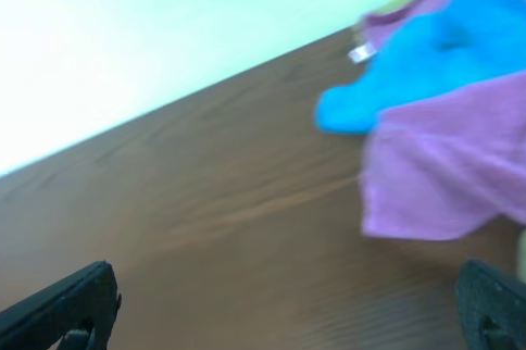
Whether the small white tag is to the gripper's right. Yes.
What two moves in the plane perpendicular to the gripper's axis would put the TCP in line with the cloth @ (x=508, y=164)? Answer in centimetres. Right 15.0 cm; down 2.9 cm.
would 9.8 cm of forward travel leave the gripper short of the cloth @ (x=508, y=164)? Yes.
